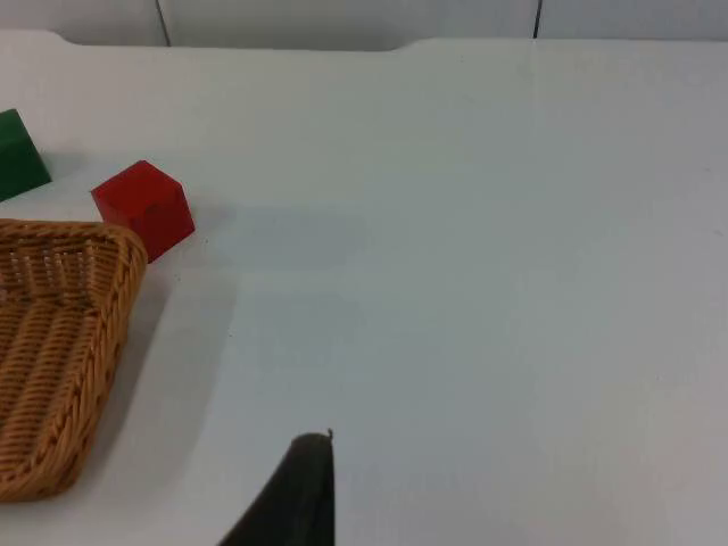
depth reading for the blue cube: No blue cube visible
the red cube range from camera: 507 millimeters
